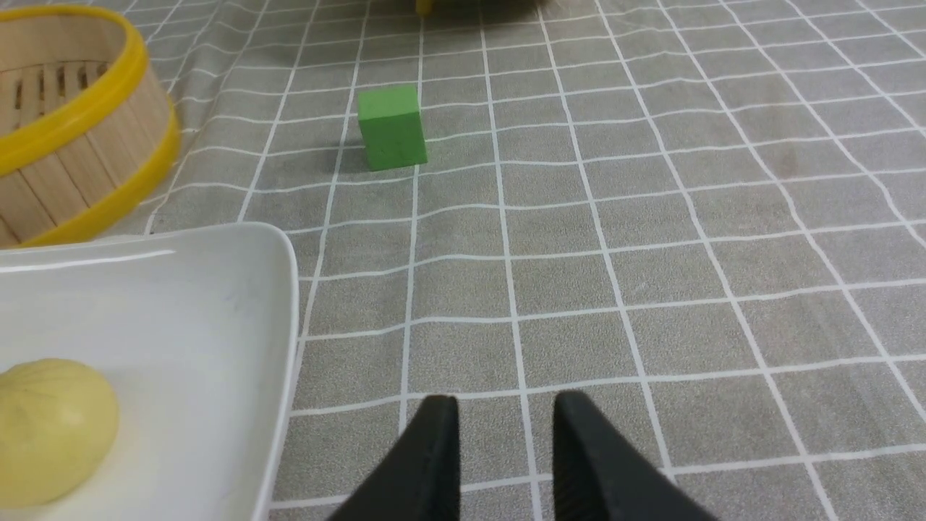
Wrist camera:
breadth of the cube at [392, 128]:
0.036 m.
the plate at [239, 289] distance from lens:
0.308 m.
